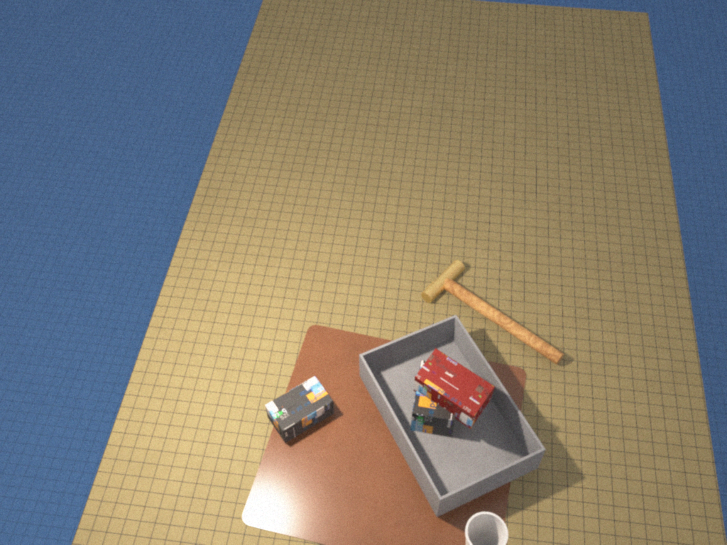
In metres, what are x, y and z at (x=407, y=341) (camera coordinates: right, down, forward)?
(0.081, 0.128, 1.460)

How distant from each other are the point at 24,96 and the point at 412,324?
7.043 feet

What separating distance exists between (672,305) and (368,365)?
0.628 metres

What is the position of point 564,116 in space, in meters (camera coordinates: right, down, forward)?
(0.487, -0.378, 1.920)

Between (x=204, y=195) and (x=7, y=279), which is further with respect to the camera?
(x=7, y=279)

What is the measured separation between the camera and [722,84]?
303.0cm

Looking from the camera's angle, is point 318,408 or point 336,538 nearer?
point 336,538

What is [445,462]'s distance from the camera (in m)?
1.376

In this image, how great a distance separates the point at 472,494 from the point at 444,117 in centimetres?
96.0

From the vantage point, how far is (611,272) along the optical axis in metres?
1.632

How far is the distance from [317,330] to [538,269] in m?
0.476

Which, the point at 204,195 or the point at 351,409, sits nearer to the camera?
the point at 351,409

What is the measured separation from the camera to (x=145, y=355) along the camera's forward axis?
59.62 inches

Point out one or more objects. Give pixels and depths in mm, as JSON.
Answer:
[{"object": "hammer", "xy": [487, 311], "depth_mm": 1546}]

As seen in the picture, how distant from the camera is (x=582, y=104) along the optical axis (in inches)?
76.61

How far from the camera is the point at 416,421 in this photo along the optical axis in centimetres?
138.0

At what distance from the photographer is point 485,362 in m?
1.414

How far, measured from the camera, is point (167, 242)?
2567 millimetres
